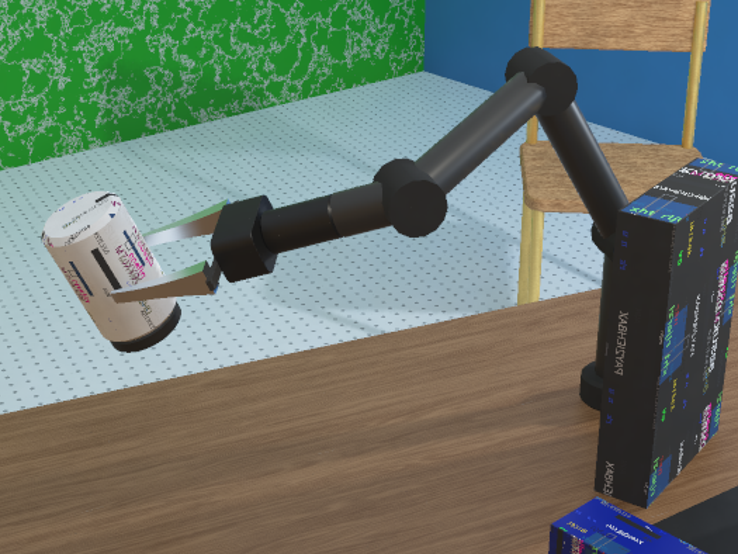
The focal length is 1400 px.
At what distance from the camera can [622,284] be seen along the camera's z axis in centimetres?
132.1

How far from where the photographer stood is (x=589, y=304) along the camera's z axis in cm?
183.4

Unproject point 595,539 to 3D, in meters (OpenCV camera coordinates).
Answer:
(0.194, 0.225, 1.195)

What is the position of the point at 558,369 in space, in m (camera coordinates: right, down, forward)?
(0.227, 0.110, 1.666)

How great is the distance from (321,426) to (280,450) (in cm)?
6.6

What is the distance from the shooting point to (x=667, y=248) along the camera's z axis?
1.280 meters

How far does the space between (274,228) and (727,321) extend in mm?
501

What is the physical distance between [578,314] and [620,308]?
47.6 cm

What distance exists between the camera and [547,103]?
139.5cm

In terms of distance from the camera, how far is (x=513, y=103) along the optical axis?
4.465ft

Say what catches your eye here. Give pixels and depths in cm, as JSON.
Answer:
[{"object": "jar", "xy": [107, 266], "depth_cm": 133.8}, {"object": "box", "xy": [668, 328], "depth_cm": 131.7}]

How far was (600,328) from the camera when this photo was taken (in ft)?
5.099

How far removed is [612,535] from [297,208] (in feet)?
1.354

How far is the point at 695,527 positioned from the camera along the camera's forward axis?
1361 mm

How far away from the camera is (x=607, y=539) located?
1195 mm
